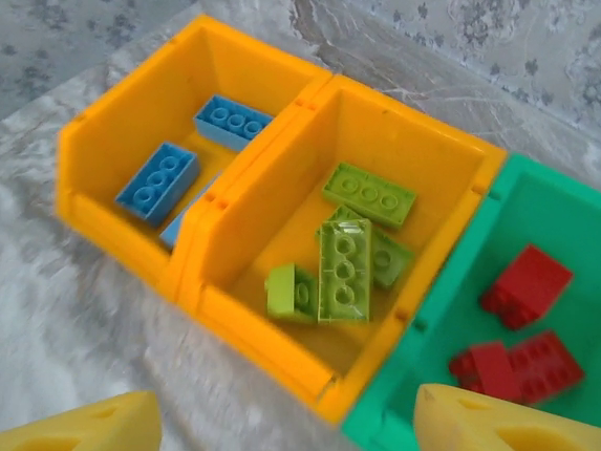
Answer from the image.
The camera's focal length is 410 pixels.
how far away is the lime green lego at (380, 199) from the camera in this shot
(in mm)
297 mm
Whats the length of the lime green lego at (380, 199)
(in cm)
6.4 cm
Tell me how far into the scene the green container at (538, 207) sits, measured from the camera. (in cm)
23.9 cm
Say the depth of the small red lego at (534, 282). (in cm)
24.6 cm
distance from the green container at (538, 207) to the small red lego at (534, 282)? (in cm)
4.5 cm
